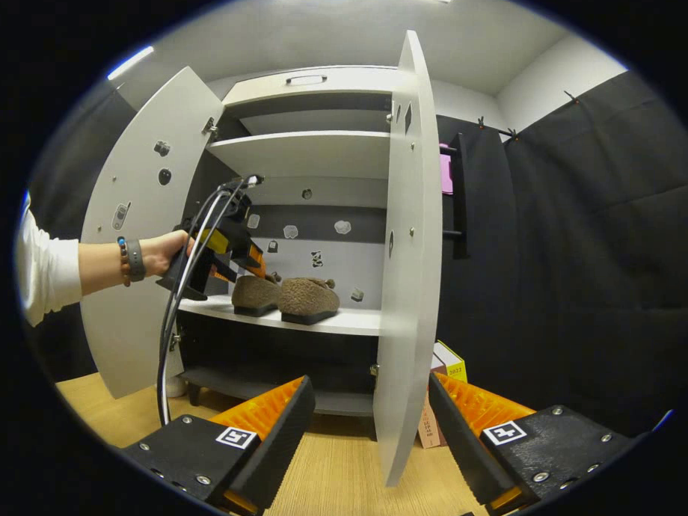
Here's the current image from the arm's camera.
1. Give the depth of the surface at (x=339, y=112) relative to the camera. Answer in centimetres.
58.3 centimetres.
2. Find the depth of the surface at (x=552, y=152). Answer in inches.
23.6 inches.
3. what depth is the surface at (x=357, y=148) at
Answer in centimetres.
54.3 centimetres.
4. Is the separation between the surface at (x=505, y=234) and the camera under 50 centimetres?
No.
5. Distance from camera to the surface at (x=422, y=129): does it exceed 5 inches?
Yes.
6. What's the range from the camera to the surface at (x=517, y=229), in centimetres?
77.9 centimetres.
